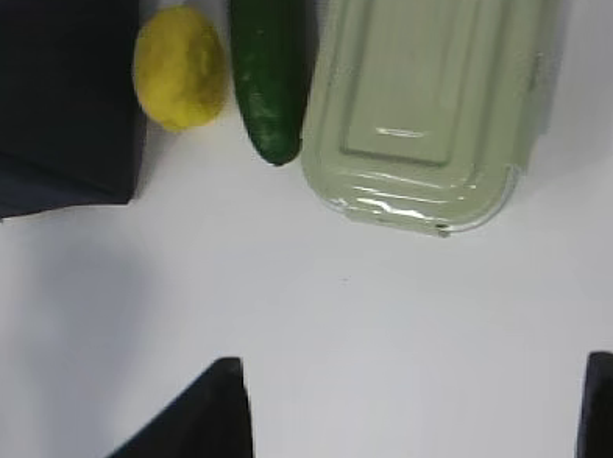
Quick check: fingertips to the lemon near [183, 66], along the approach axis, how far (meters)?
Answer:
0.318
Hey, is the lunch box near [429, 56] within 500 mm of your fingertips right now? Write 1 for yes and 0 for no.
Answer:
1
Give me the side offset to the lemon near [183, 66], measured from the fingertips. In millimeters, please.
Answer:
115 left
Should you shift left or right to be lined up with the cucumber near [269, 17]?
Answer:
left
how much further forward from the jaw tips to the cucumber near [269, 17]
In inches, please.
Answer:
12.2
